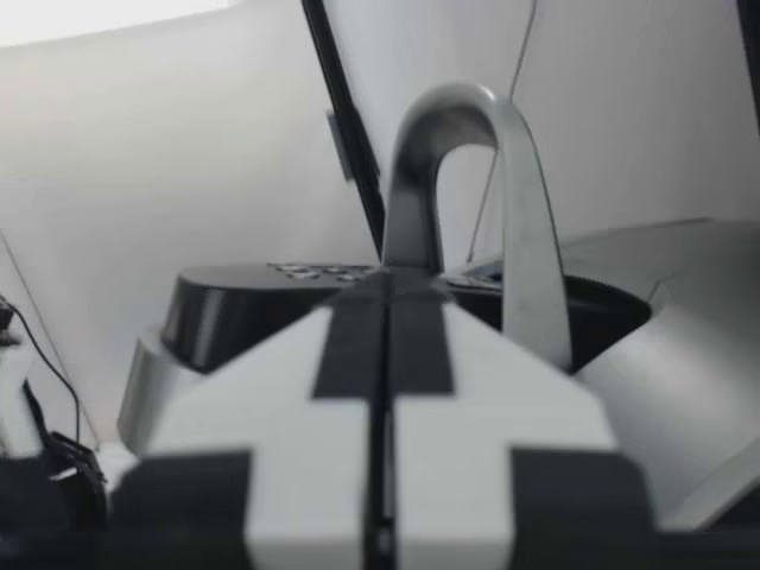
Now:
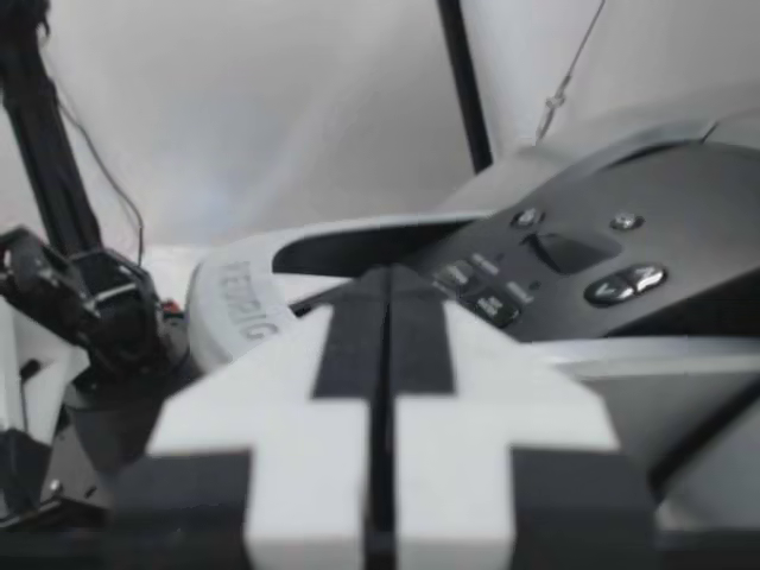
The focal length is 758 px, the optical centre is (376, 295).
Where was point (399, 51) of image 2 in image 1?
[334, 249]
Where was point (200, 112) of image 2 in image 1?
[157, 310]
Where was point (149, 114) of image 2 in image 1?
[109, 315]
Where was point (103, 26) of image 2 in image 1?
[72, 239]
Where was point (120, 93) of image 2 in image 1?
[84, 297]
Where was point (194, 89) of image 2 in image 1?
[152, 290]
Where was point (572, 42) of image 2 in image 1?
[471, 229]
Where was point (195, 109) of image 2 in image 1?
[152, 309]
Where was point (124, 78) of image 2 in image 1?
[88, 284]
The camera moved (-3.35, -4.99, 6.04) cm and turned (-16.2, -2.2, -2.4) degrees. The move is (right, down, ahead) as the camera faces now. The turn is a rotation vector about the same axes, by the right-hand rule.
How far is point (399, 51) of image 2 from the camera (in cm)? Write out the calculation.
Match in image 1: (334, 249)
Lens distortion: small
Without the rotation = (334, 249) rotated by (16.2, 2.2, 2.4) degrees = (368, 23)
Disparity in x = 368 - 399 = -31 px
Pixels from centre = 368 - 376 = -8 px
Depth = (focal length × move right - pixels from centre × move ahead) / disparity = (758 × (-3.35) - (-8) × 6.04) / (-31) = (-2539.3 - (-48.32)) / (-31) = -2490.98 / (-31) = 80.4 cm
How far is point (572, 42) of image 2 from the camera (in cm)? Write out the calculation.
Match in image 1: (471, 229)
Lens distortion: small
Without the rotation = (471, 229) rotated by (16.2, 2.2, 2.4) degrees = (516, 5)
Disparity in x = 516 - 572 = -56 px
Pixels from centre = 516 - 376 = 140 px
Depth = (focal length × move right - pixels from centre × move ahead) / disparity = (758 × (-3.35) - 140 × 6.04) / (-56) = (-2539.3 - 845.6) / (-56) = -3384.9 / (-56) = 60.4 cm
